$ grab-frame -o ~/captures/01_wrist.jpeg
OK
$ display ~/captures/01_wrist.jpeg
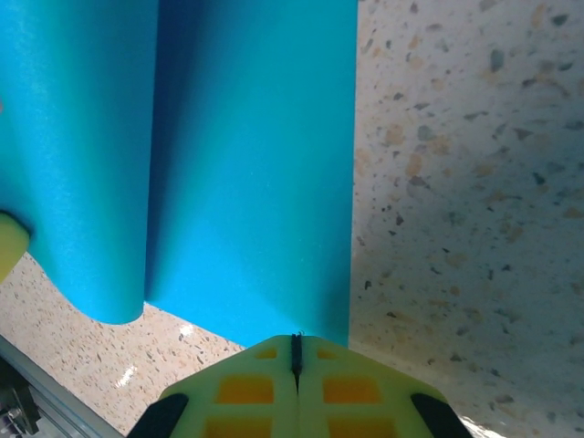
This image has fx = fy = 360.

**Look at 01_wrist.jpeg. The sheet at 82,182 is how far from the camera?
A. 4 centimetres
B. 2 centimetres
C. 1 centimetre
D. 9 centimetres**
D

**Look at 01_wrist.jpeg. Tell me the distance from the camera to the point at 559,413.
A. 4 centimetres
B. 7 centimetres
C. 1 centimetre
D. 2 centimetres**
B

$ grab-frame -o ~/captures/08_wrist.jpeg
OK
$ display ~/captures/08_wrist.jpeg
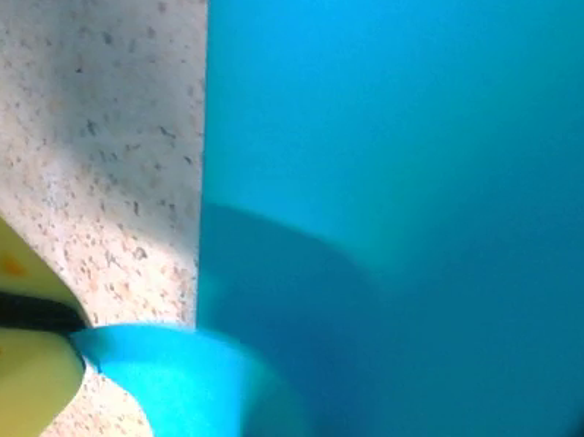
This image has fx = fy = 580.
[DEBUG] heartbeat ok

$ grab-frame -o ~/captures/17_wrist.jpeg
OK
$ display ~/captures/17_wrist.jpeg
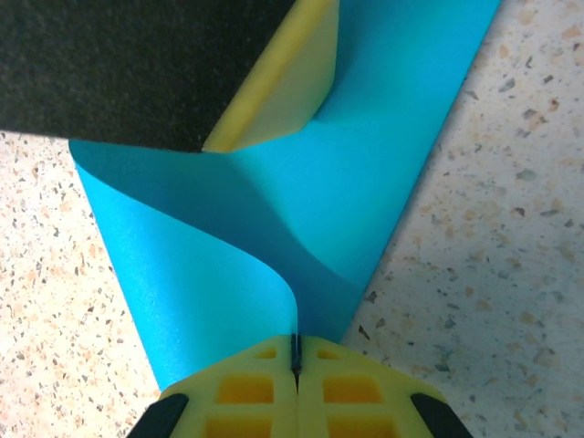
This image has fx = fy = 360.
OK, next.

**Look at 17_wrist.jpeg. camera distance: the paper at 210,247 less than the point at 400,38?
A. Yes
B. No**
B

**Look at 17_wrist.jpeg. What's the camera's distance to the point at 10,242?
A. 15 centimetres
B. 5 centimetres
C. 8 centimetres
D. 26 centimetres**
A

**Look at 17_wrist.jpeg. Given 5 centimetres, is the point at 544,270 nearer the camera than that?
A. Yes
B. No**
B

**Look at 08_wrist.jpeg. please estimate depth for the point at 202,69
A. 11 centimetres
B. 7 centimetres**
A

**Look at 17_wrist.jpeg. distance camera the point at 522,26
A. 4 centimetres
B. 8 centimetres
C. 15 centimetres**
B

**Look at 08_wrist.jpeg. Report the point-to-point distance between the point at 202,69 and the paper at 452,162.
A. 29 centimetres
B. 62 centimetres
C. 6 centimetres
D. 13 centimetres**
C

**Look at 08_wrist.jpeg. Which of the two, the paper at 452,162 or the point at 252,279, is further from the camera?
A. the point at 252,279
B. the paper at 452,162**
A

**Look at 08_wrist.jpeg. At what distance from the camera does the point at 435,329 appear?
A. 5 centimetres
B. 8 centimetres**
B

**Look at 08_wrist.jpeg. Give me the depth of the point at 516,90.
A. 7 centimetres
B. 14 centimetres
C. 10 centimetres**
A

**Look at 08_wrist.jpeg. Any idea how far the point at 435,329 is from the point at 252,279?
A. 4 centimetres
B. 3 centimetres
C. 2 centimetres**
A

